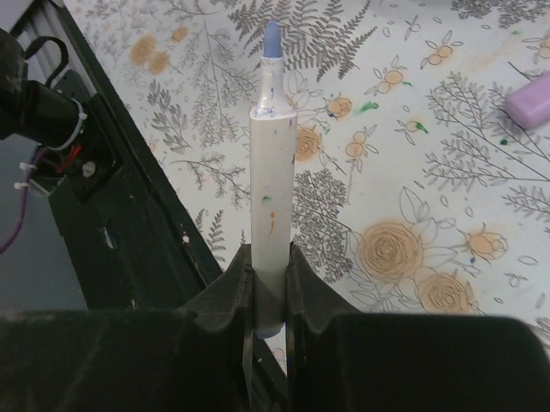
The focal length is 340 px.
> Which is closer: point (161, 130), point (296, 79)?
Of the two, point (161, 130) and point (296, 79), the one nearest the camera is point (296, 79).
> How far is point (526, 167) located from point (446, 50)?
The real-world distance between point (526, 167) and point (446, 50) is approximately 99 millimetres.
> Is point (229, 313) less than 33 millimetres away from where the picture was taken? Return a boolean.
false
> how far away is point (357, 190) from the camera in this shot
The z-distance from the camera to point (357, 190) is 238 millimetres.
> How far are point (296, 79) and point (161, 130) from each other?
Point (161, 130) lies at a distance from point (296, 79) of about 149 millimetres.
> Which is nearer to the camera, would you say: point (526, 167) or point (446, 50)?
Out of point (526, 167) and point (446, 50), closest to the camera is point (526, 167).
